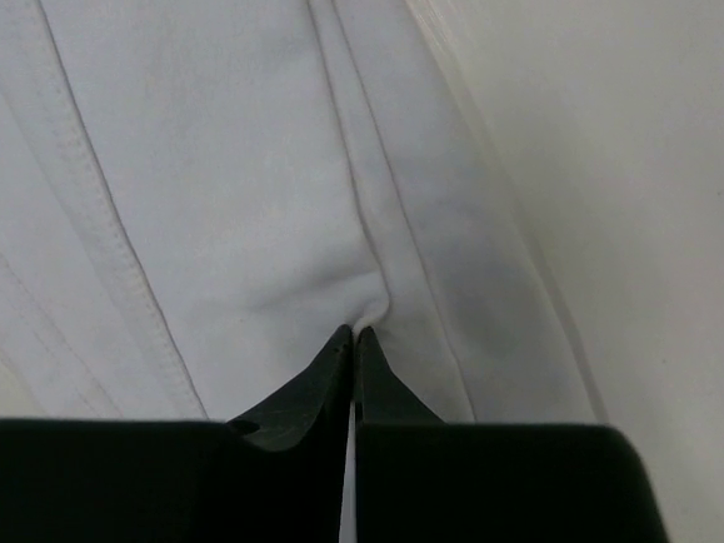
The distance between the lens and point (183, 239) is 14.8 centimeters.
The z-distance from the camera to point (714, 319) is 14.9 centimeters.
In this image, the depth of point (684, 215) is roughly 14.1 centimeters.
